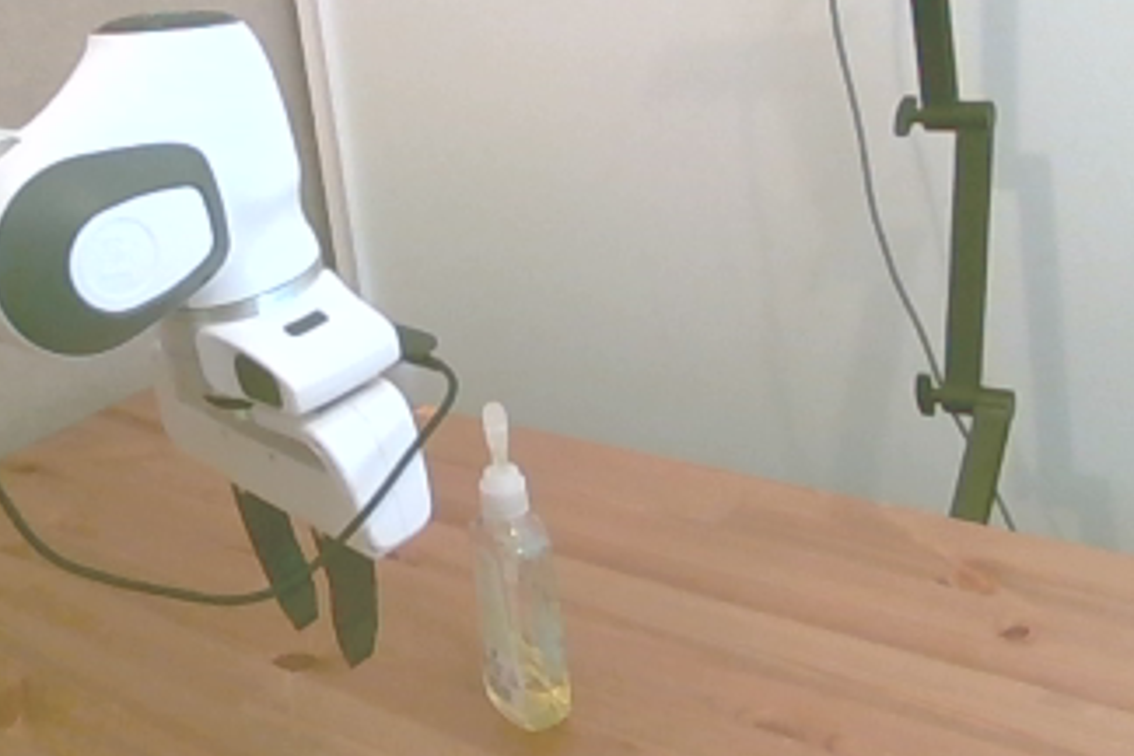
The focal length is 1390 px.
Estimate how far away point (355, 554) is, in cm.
69.5
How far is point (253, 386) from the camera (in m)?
0.64
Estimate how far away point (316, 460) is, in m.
0.66
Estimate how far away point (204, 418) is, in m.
0.74
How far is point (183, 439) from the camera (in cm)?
77.1
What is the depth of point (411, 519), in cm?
64.3
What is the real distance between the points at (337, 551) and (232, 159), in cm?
20.6
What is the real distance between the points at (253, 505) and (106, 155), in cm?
25.2
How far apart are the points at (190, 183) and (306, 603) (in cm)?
29.5
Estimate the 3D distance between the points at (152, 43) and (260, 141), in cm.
6.6
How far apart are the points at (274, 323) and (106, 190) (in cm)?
11.7
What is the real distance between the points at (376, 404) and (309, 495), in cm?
6.8
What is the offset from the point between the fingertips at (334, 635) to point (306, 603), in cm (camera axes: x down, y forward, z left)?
-1.1, 2.0, 1.7
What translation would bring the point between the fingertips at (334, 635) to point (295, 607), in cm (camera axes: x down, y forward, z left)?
-1.1, 1.6, 2.2
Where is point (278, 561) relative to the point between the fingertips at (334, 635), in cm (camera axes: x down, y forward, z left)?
-3.9, 0.4, 3.1
